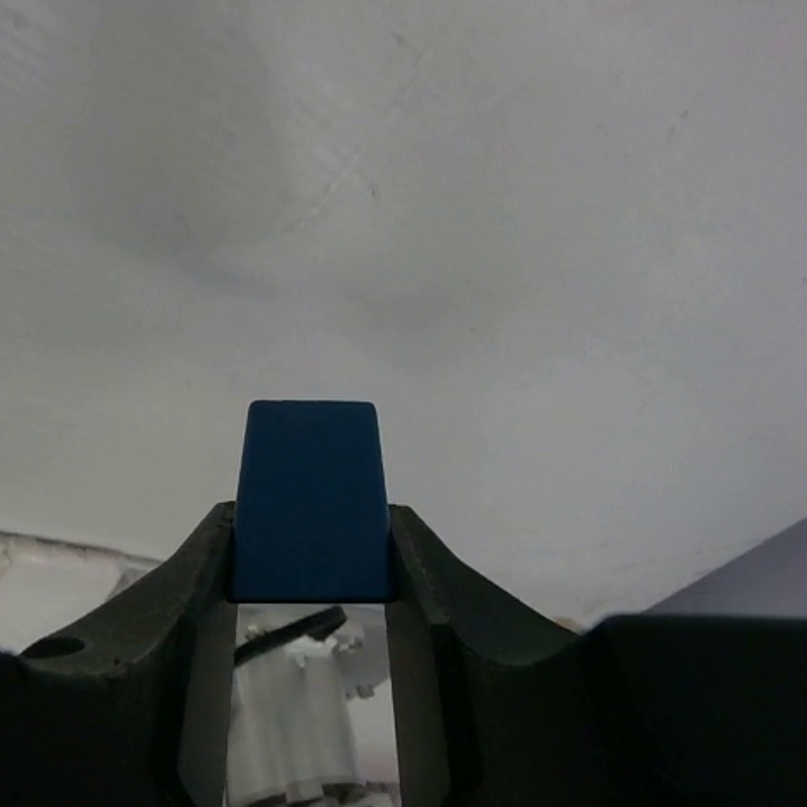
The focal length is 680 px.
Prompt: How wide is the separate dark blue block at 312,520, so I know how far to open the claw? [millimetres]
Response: around 28 millimetres

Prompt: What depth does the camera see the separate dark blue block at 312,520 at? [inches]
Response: around 4.8 inches

